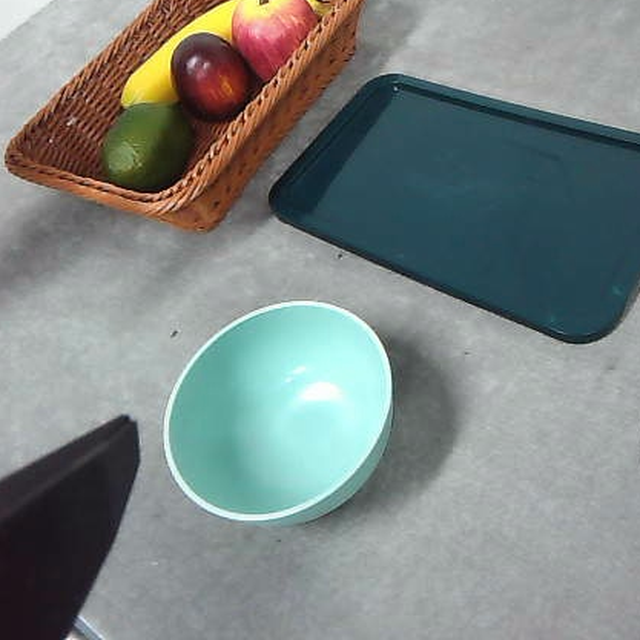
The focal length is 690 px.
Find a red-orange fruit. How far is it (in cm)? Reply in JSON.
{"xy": [275, 28], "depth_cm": 53.7}
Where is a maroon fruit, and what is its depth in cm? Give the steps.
Position in the image: (212, 74)
Edge pixels: (180, 96), (240, 56)
Size in the image = sqrt((240 - 180)**2 + (96 - 56)**2) = 72 px
Physical size ~ 5.7 cm
Depth = focal length * physical size / size in the image = 690 * 5.7 / 72 = 54.6 cm
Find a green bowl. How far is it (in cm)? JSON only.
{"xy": [280, 412], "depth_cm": 40.1}
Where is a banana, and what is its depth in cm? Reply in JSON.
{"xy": [152, 80], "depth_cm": 56.7}
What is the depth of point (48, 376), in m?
0.47
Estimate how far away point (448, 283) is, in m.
0.43
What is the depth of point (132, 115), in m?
0.52
